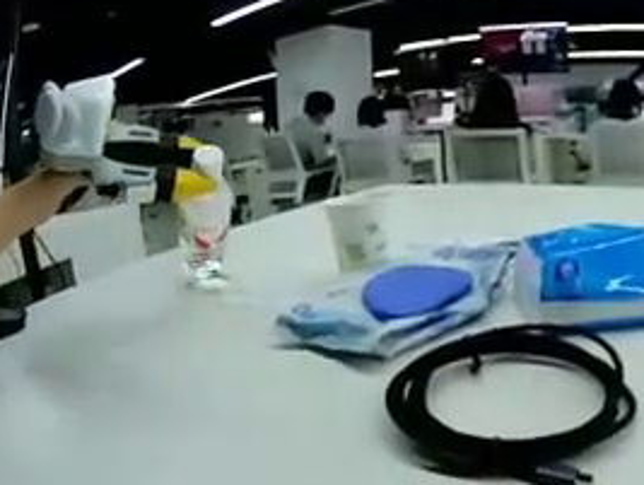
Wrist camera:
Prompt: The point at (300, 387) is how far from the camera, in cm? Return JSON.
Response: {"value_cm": 32}

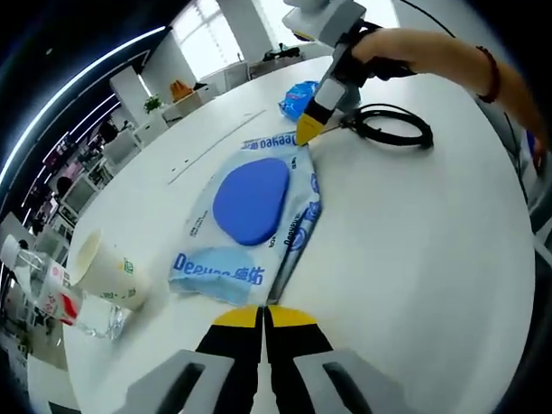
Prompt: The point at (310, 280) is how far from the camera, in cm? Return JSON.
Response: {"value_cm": 14}

